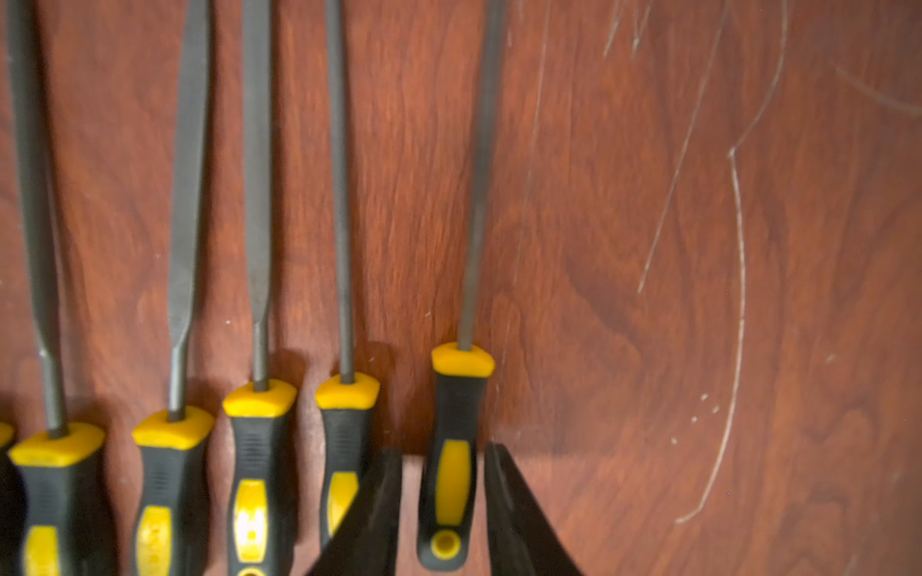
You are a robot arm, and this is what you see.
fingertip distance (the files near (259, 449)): 54mm
